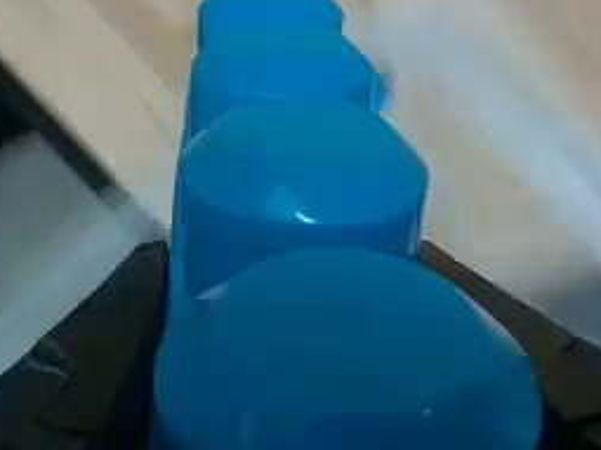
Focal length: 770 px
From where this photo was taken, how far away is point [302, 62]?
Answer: Around 11.2cm.
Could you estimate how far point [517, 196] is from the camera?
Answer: Around 37.3cm.
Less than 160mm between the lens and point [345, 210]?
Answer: Yep.
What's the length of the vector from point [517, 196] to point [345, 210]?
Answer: Around 30.7cm.
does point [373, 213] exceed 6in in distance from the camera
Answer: Nope.
